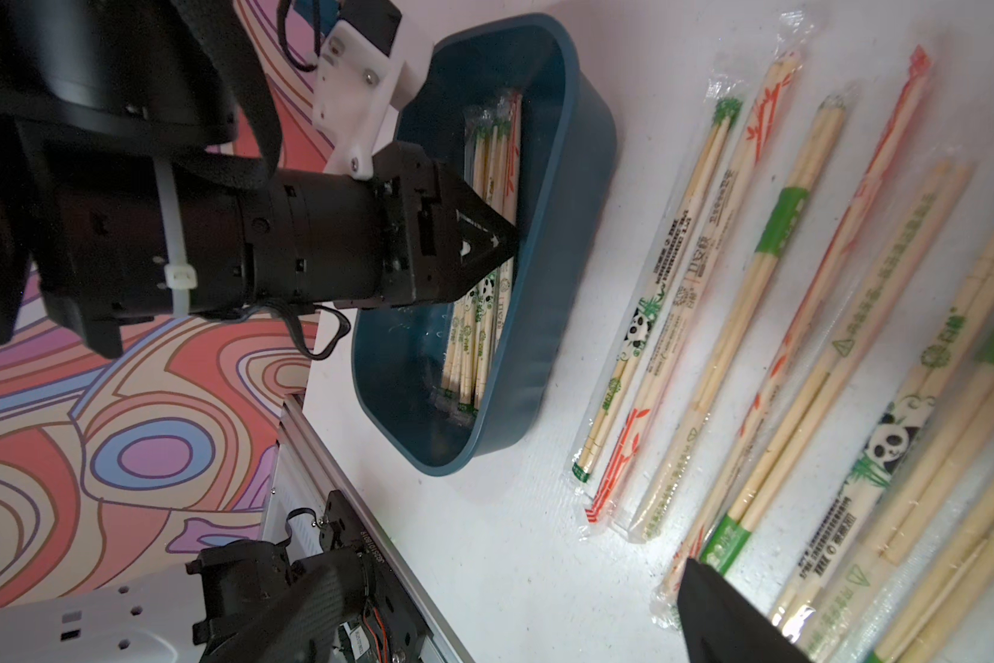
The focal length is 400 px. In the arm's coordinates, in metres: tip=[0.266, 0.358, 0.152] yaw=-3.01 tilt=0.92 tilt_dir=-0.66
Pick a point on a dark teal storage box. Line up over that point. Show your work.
Dark teal storage box: pixel (519, 54)
Going straight down, the gripper lands at: (702, 506)
Gap right in the picture ≈ -0.074 m
Gap up in the picture ≈ 0.232 m
Picture right, in the arm's axes = (cos(yaw), sin(yaw)) = (cos(-3.01), sin(-3.01)) = (-0.991, -0.131)
Picture up, in the arm's axes = (-sin(yaw), cos(yaw)) = (0.131, -0.991)
Move = gap right × picture right + gap up × picture up = -0.074 × (-0.991, -0.131) + 0.232 × (0.131, -0.991) = (0.104, -0.220) m
Goal = tip + move = (0.266, 0.358) + (0.104, -0.220) = (0.370, 0.138) m
Distance to move = √(0.104² + (-0.220)²) = 0.243 m
Lined up to begin with (within 0.02 m)? 0.243 ≥ 0.02, so no
